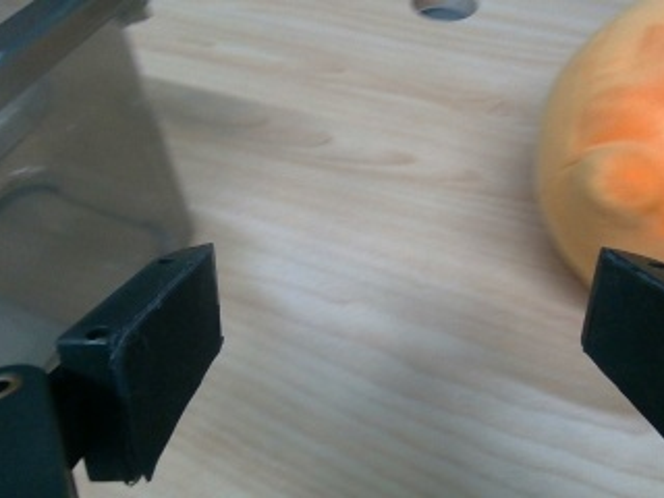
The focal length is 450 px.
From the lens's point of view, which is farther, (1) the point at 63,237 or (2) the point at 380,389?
(1) the point at 63,237

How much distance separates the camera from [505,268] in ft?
0.681

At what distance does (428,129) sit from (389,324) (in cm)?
12.6

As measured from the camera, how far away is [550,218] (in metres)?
0.166

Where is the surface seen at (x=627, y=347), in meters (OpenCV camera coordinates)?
(0.052, 0.017, 0.076)

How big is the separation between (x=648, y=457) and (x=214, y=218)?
214mm

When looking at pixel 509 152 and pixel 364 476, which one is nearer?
pixel 364 476

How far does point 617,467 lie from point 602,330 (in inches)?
4.49

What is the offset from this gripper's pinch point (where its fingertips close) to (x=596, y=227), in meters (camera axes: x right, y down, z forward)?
(0.071, -0.014, 0.030)

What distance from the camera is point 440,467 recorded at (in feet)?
0.538

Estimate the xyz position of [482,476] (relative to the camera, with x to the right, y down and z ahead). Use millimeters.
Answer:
(55, 83, 161)

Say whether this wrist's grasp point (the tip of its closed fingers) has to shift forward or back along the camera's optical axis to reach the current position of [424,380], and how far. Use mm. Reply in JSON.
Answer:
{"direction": "forward", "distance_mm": 70}

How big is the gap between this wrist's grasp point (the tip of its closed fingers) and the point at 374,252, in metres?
0.106

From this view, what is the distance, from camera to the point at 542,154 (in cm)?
17.0

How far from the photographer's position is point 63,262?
8.86 inches

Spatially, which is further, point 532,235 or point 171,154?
point 171,154

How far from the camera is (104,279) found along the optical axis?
218mm

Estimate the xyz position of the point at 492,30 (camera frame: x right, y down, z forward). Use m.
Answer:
(0.115, -0.156, 0.314)

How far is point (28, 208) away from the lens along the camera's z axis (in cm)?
24.2

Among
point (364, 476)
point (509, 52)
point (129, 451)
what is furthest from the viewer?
point (509, 52)

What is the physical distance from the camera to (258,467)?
16.9 centimetres

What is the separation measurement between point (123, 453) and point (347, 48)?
30.0 cm

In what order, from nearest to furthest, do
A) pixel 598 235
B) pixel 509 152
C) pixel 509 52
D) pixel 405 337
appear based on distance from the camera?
pixel 598 235
pixel 405 337
pixel 509 152
pixel 509 52

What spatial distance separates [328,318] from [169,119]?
0.168 metres

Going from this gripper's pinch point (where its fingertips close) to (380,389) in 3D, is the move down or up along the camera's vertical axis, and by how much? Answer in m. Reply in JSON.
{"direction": "down", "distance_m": 0.050}

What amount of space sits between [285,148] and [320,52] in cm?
9.4

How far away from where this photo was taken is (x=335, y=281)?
0.210 m
